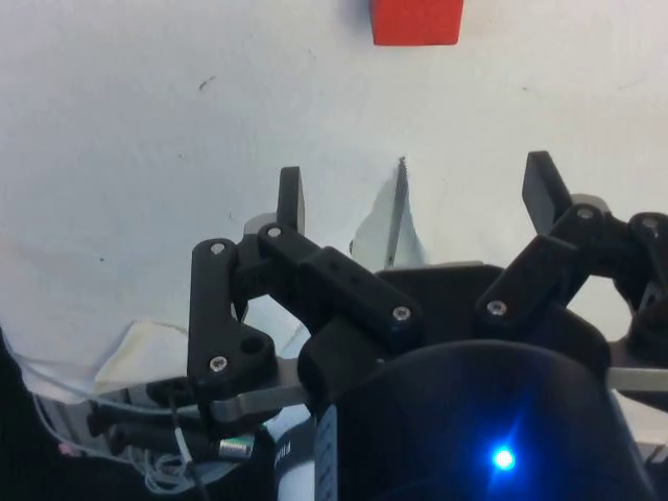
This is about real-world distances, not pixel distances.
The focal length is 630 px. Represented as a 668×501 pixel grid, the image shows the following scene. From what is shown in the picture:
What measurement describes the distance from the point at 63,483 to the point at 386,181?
0.632 metres

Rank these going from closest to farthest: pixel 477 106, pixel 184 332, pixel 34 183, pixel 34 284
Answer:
pixel 477 106, pixel 34 183, pixel 34 284, pixel 184 332

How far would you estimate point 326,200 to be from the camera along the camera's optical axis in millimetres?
523

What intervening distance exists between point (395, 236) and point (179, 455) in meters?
0.416

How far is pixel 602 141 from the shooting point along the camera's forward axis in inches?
19.08

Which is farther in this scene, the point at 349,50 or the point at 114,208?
the point at 114,208

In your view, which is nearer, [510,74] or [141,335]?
[510,74]

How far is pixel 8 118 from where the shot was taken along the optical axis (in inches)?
18.33

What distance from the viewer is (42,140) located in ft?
1.573

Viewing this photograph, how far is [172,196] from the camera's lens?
52.0 centimetres

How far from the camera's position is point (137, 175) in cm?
50.4

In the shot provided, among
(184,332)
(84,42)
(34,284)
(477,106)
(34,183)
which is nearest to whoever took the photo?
(84,42)

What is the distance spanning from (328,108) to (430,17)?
0.118 m

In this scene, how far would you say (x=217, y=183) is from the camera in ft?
1.671

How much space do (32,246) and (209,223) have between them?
0.522 ft

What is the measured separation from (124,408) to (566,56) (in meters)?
0.588

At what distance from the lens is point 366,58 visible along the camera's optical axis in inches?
17.04

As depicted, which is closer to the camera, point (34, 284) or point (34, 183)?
point (34, 183)

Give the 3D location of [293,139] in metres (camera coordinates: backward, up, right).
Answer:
(-0.479, 0.093, -0.032)

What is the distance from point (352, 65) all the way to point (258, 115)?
0.078m

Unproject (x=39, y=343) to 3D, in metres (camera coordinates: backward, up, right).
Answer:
(-0.660, -0.085, -0.306)

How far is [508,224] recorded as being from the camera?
0.544m

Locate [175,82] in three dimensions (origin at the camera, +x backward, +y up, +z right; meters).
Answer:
(-0.446, 0.125, -0.112)
